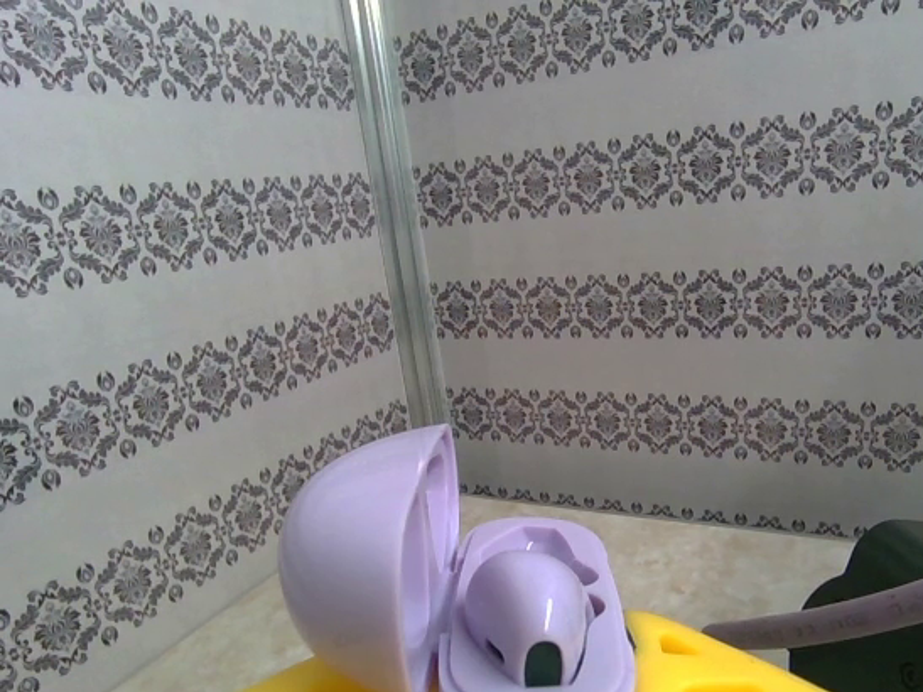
Would the lilac earbud make it through a 3 centimetres-wide passage? (Y/N)
Y
How far is the lilac charging case from me, looking through this camera, in centimetres? Roughly is fine. Don't use digits.
seven centimetres
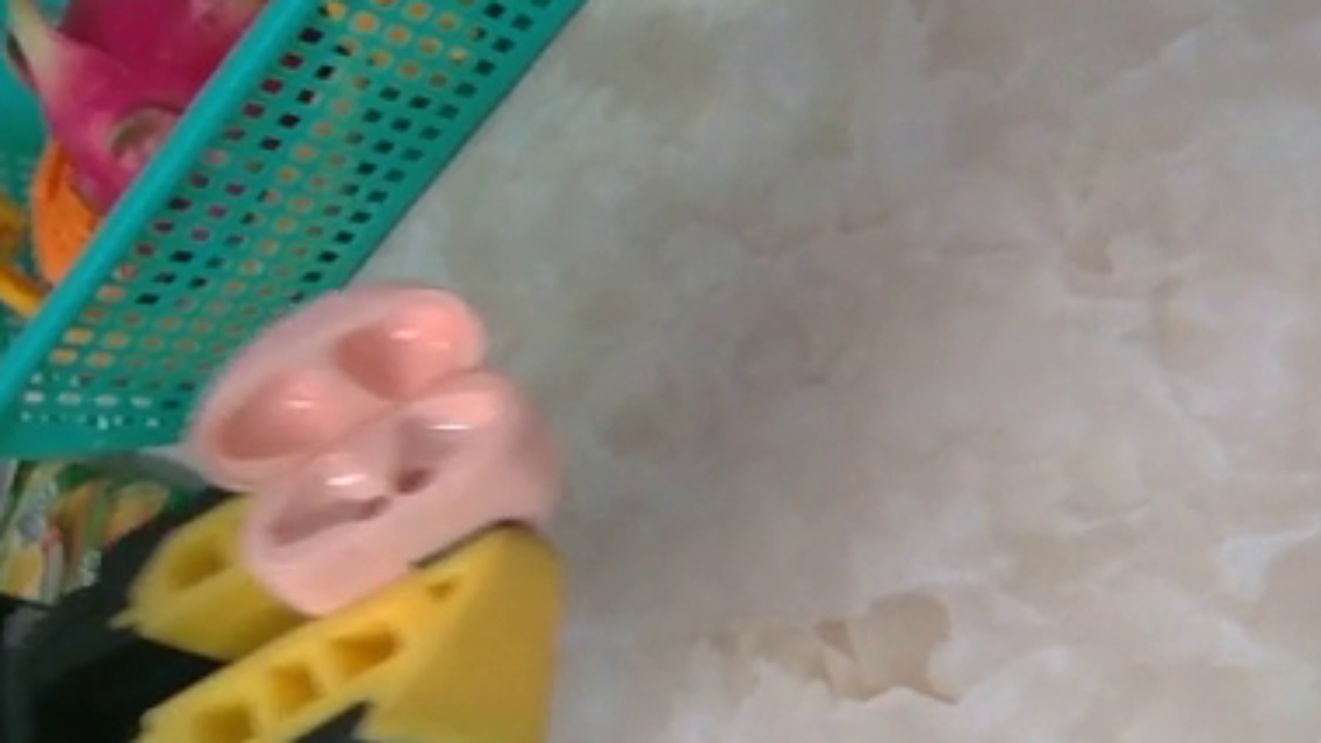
Would the pink charging case make it through a 6.7 centimetres-wide passage? (Y/N)
Y
How far is the pink charging case from me, looking through this camera, in centimetres? Roughly is fine. Don't use digits.
twenty-two centimetres
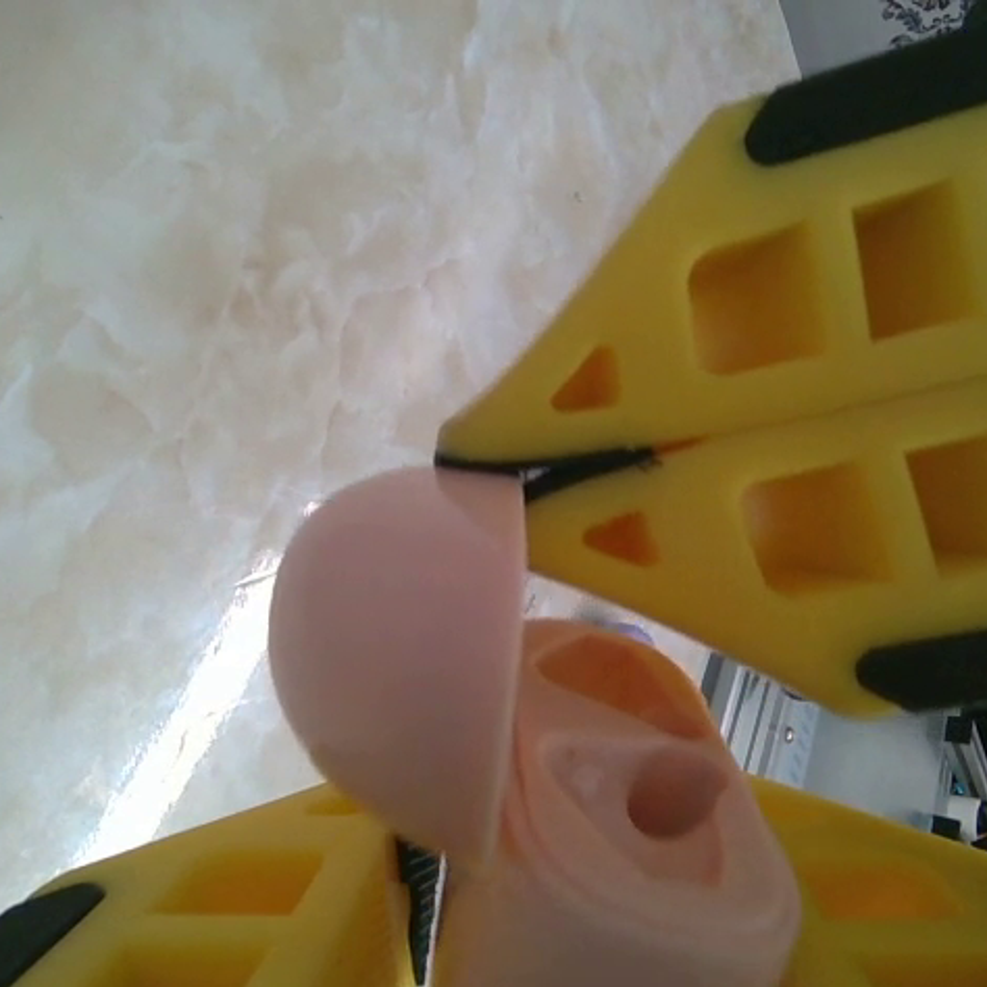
How far is the lid from me, looking through this camera, in centimetres? Roughly is fine. Don't use digits.
five centimetres
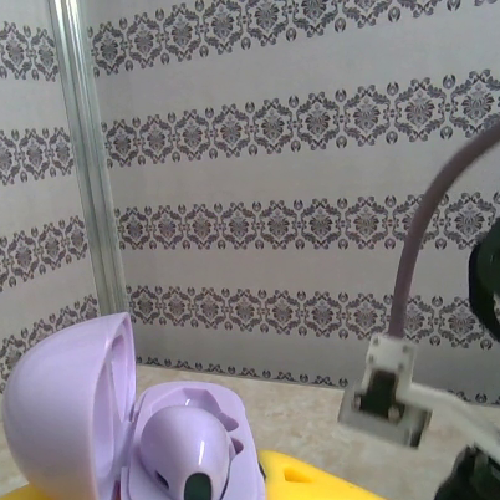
How far is the lilac earbud from me, looking through this camera, in centimetres? Roughly is fine. Don't use digits.
seven centimetres
